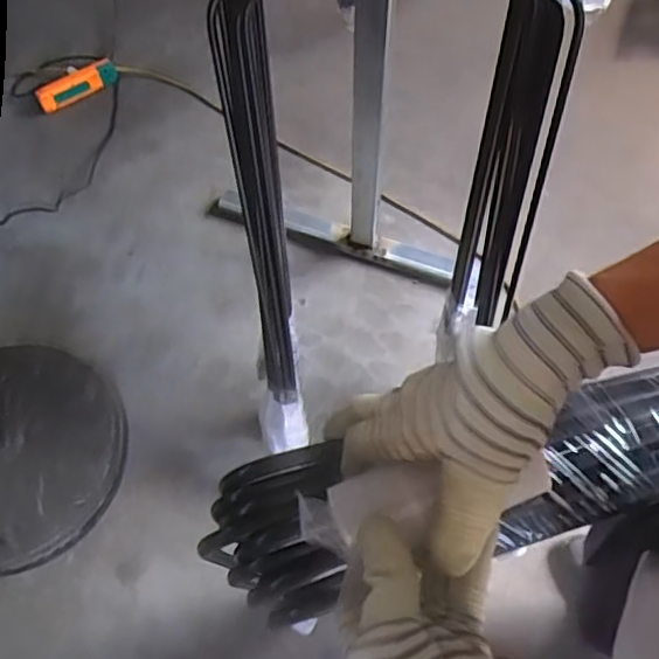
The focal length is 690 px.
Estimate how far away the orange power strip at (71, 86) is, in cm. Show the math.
Endpoints: (38, 103), (115, 65)
Real span ≈ 20.0 cm
Span in the image = √((115 − 38)² + (103 − 65)²) = 86 px
Distance from the camera = focal length × real span / span in the image = 690 × 20.0 / 86 = 160.5 cm
